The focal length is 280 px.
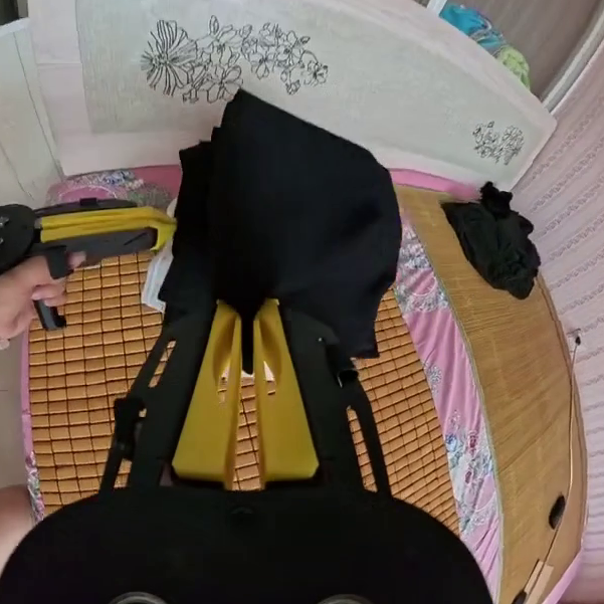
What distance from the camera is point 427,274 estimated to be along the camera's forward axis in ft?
2.46

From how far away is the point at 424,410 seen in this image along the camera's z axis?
1.876ft

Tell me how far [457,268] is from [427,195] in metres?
0.28

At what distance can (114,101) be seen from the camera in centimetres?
36.4

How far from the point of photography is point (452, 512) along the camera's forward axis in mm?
503

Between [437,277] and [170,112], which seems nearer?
[170,112]

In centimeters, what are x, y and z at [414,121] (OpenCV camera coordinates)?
(32.4, -47.5, 64.8)

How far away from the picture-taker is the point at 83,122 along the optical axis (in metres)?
0.37

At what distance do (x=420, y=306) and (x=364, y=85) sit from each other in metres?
0.53

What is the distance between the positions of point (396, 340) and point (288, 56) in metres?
0.62

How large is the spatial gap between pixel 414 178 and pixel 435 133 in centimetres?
17.2

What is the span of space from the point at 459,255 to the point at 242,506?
3.216 ft

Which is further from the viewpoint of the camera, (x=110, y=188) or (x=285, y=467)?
(x=110, y=188)

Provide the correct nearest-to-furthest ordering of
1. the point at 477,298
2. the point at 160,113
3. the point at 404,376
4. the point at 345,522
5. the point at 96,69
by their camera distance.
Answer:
the point at 345,522
the point at 96,69
the point at 160,113
the point at 404,376
the point at 477,298

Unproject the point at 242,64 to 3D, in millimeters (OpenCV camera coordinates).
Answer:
(-87, -436, 400)

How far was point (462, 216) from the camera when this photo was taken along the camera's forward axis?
893 millimetres

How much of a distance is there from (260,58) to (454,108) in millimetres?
570

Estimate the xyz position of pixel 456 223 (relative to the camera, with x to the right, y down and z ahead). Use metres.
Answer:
(0.540, -0.259, 0.886)

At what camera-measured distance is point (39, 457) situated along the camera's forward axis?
0.26 meters

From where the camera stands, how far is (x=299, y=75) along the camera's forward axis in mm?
457

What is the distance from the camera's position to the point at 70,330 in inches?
14.26

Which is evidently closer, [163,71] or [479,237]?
[163,71]

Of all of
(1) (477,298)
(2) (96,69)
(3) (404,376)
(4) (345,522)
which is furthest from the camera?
(1) (477,298)
